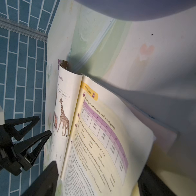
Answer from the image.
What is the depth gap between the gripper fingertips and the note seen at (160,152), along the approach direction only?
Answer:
0.7 cm
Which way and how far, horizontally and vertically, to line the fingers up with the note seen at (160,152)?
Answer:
right: 5.9 cm, up: 0.6 cm
